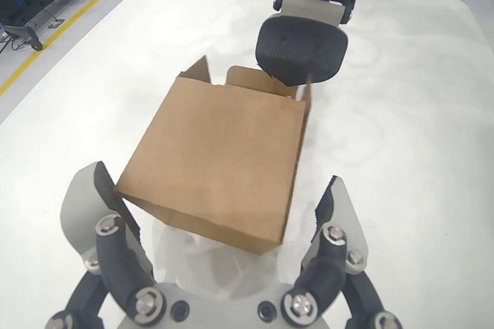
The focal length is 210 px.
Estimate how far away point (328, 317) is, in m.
0.13
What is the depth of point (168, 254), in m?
0.16
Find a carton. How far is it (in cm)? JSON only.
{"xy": [217, 152], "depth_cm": 9.6}
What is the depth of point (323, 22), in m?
0.12
